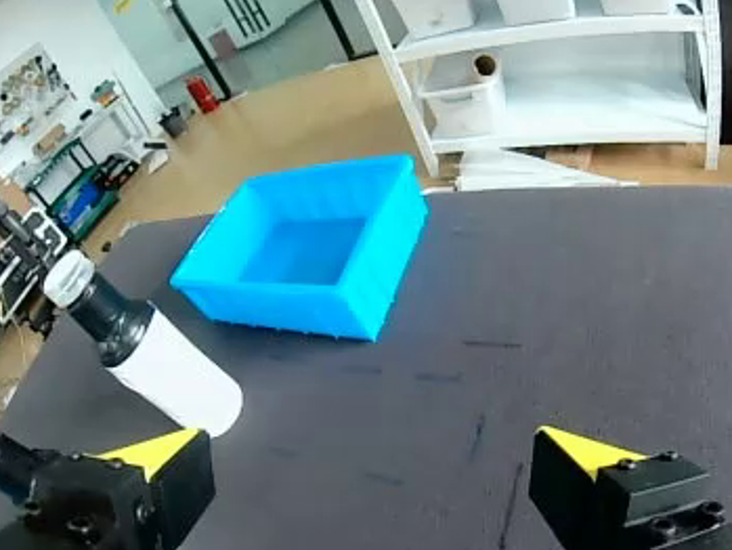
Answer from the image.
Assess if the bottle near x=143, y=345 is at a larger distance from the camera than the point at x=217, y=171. No.
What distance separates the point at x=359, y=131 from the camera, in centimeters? 247.1 centimeters.
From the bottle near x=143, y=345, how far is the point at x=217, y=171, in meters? 2.929 meters.
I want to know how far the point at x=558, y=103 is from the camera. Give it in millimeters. 1486 millimeters.
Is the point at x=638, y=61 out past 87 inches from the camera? No.
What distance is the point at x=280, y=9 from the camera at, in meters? 3.291 meters.
